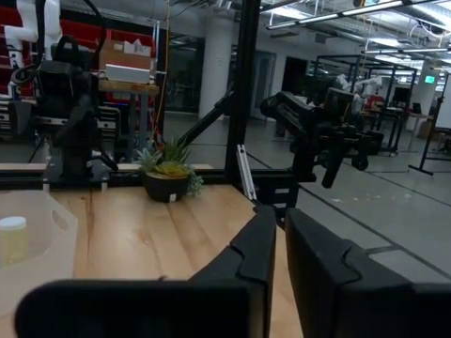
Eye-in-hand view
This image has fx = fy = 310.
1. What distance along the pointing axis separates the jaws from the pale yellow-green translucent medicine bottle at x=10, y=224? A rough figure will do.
21 centimetres
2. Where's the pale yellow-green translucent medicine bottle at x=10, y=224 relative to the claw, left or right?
Left
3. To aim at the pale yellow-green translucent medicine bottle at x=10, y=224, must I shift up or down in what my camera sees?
Down
